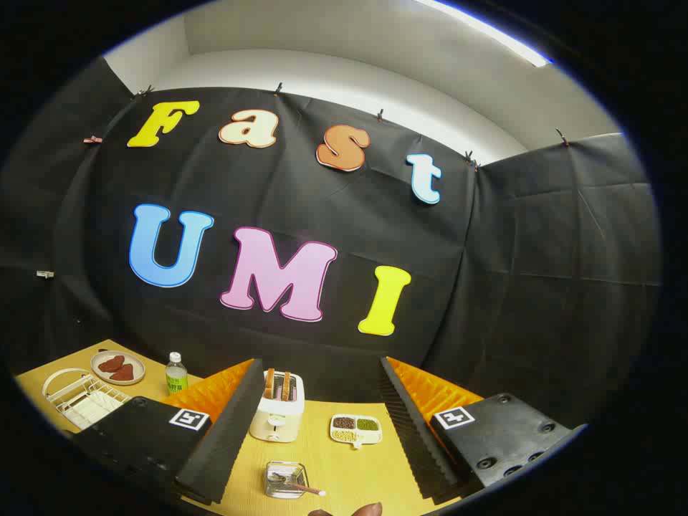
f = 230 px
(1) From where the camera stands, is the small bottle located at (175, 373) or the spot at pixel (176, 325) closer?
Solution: The closer one is the small bottle located at (175, 373).
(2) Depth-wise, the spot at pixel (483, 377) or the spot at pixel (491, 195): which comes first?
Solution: Should be the spot at pixel (483, 377).
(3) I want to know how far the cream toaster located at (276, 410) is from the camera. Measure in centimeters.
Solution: The camera is 38 cm from the cream toaster located at (276, 410).
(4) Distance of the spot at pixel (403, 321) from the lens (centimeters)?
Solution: That's 86 cm.
